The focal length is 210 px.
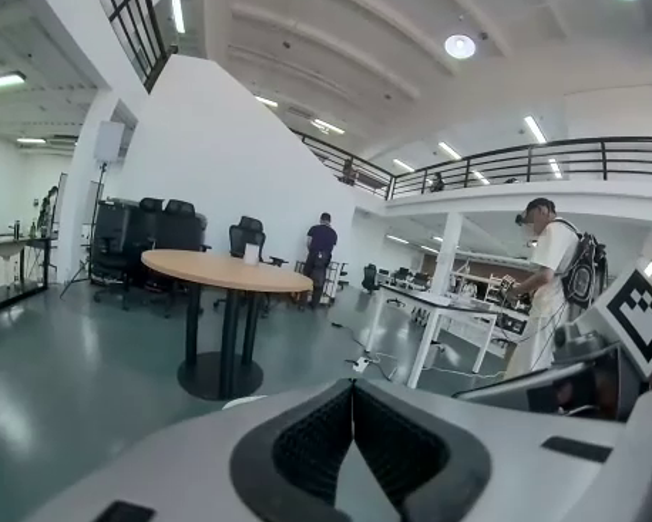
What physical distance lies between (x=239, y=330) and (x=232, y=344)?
3.428 feet

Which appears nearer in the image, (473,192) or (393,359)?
(393,359)

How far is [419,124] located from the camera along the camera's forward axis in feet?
17.49

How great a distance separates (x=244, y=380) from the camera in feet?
4.13

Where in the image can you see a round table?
[227, 272]

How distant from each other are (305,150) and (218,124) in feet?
4.68

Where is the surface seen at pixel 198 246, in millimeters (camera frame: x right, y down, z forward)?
(-1510, -185, 2397)

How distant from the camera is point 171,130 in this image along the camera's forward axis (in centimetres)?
262.8

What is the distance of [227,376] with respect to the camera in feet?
3.46

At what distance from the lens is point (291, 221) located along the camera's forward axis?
347.9cm

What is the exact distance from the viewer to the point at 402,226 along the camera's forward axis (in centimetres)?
565.8

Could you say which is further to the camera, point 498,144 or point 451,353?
point 498,144

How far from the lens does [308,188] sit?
3.55 m

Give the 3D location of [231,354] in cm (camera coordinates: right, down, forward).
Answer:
(-52.1, 49.9, 106.3)

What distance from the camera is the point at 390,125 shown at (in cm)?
623.2

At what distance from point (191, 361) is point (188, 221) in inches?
65.57

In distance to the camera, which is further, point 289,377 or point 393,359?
point 393,359

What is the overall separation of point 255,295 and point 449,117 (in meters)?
6.21
